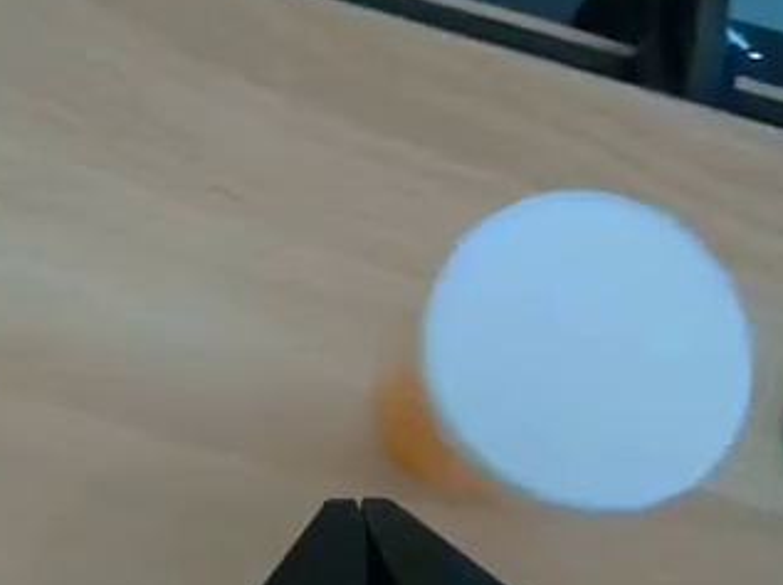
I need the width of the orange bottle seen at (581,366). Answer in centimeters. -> 4.3 centimeters
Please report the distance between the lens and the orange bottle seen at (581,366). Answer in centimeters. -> Estimated at 10.1 centimeters.
